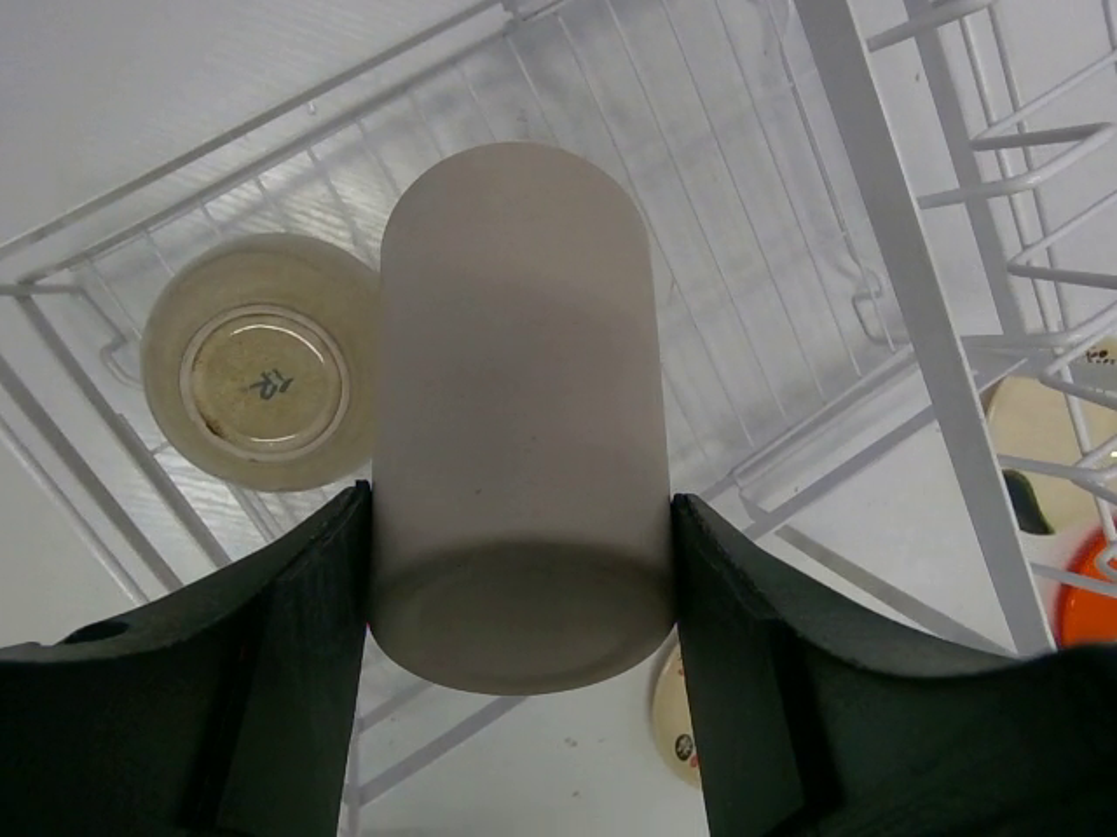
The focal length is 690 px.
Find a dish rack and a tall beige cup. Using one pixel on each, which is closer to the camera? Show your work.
Dish rack: pixel (739, 114), depth ~ 39.7 cm
Tall beige cup: pixel (520, 562), depth ~ 11.5 cm
Compare the depths: 11.5 < 39.7
Closer: tall beige cup
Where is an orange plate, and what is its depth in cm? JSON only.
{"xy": [1088, 614], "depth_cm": 54.5}
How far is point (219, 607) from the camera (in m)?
0.083
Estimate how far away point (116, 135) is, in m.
0.318
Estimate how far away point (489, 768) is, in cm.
43.7
